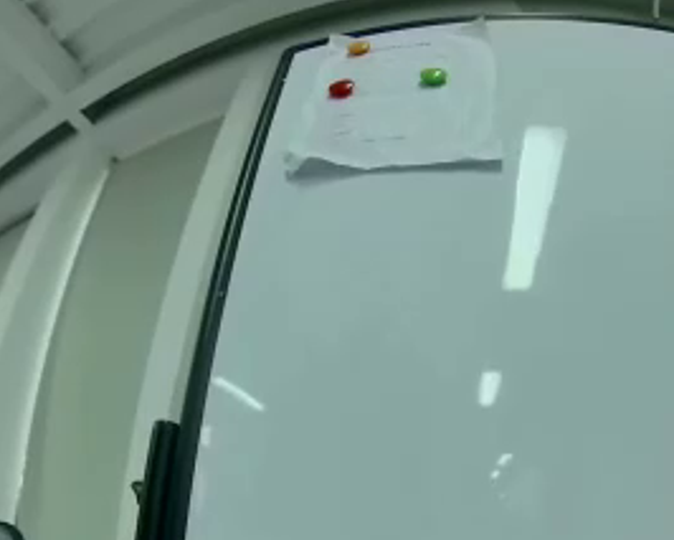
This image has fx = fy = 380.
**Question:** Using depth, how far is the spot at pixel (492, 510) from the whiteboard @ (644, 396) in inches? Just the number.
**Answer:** 4.8

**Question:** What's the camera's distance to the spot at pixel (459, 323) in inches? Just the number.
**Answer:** 10.0

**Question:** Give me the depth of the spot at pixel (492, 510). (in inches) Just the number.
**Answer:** 6.9

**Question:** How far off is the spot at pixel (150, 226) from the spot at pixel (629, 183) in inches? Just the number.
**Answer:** 58.2

